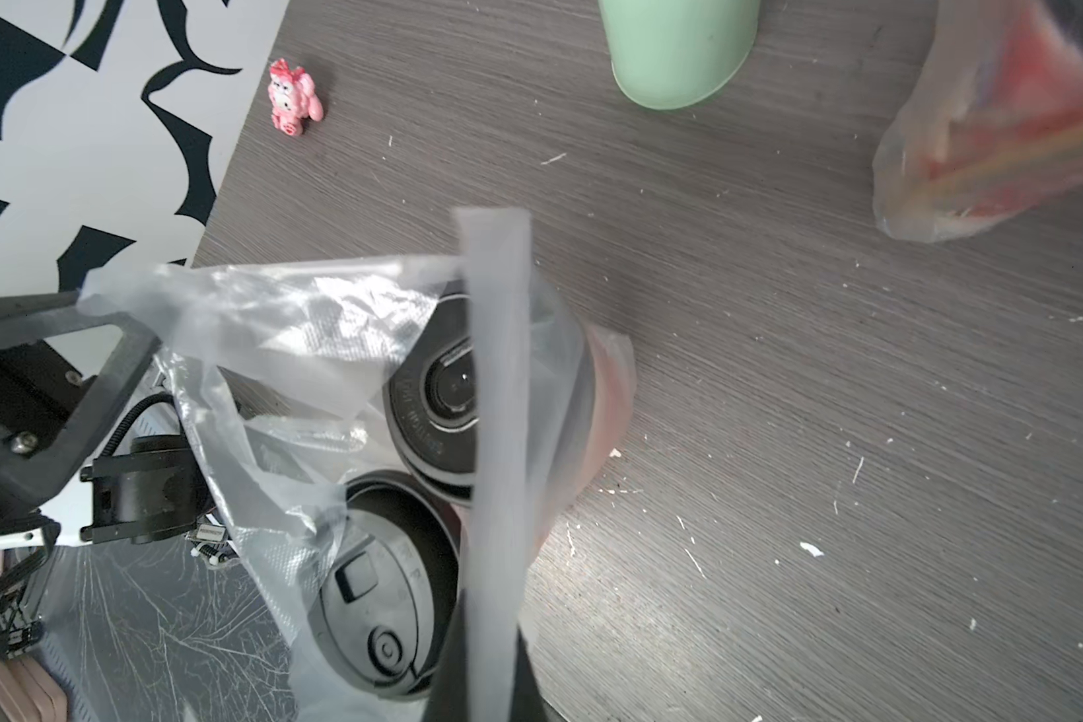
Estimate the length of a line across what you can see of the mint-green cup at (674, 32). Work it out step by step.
Real size ≈ 10.8 cm
Edge pixels: (605, 32), (755, 32)
Size in pixels = 755 - 605 = 150 px
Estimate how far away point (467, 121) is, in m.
0.433
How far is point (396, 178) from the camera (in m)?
0.465
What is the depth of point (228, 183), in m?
0.584
